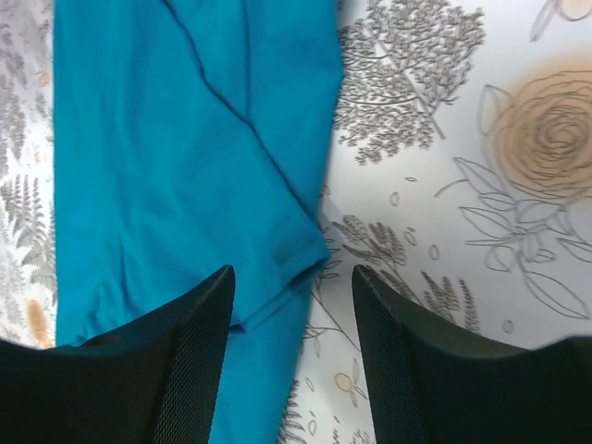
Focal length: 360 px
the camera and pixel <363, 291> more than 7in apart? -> No
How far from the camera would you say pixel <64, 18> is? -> 9.8in
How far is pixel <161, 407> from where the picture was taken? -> 2.8in
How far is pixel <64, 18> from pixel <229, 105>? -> 7.0in
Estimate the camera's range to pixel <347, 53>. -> 5.7in
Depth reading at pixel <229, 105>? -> 6.6in
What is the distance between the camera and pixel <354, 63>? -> 5.6in
